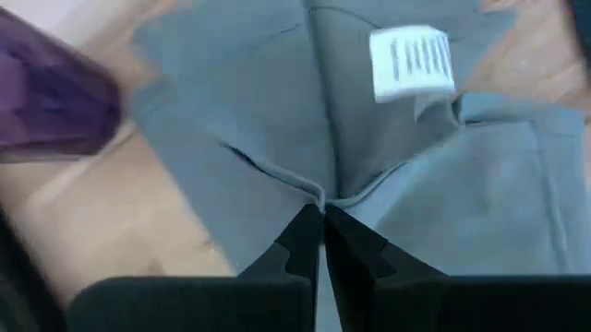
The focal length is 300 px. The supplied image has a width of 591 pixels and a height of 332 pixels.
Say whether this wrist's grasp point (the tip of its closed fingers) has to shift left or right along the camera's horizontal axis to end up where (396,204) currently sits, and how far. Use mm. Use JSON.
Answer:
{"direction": "right", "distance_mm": 38}

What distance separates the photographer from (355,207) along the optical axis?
0.466ft

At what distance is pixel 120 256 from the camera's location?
0.169m

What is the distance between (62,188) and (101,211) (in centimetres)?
2.9

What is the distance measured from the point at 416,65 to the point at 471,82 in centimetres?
2.8

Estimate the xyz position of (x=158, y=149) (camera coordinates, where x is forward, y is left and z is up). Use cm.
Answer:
(16.7, 7.8, 1.1)

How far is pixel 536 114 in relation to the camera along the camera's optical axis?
139 mm

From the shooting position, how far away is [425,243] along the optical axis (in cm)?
14.4

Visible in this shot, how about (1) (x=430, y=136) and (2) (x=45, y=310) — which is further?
(2) (x=45, y=310)

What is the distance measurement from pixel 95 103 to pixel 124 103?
1.4 cm

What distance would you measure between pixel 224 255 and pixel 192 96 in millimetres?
89

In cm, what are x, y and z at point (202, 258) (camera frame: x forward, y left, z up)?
(16.1, 5.1, -4.8)

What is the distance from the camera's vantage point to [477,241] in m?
0.141

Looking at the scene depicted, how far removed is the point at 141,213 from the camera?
16.8 cm

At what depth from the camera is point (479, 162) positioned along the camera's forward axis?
0.141m

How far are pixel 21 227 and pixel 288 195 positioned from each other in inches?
6.48

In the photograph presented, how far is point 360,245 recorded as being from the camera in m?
0.073

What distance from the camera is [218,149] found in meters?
0.161

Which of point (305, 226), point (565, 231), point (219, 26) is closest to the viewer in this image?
point (305, 226)

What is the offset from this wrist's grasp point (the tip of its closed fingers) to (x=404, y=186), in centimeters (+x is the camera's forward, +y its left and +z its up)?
(3.5, -4.1, 1.0)

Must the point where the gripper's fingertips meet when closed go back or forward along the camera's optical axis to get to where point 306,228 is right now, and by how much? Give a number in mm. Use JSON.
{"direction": "back", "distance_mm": 26}

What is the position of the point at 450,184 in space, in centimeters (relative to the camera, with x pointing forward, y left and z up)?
(14.3, -7.3, -0.8)

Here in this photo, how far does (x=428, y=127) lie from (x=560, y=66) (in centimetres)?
6.7

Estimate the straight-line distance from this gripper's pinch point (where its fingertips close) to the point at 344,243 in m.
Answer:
0.032

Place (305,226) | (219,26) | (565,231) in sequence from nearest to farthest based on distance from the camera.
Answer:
1. (305,226)
2. (565,231)
3. (219,26)

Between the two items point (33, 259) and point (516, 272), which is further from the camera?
point (33, 259)

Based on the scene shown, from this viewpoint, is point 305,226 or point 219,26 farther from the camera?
point 219,26
